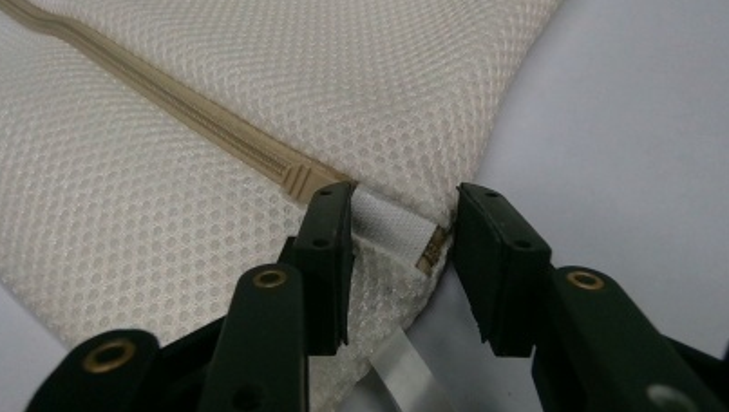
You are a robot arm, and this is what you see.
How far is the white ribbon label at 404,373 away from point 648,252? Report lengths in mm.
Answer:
About 83 mm
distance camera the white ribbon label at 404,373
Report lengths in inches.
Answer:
About 3.4 in
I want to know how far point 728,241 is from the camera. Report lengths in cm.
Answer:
About 11.1 cm
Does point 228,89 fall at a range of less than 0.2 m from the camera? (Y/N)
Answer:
Y
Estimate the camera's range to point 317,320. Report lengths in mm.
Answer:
About 74 mm
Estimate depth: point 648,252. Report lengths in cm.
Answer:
About 11.4 cm
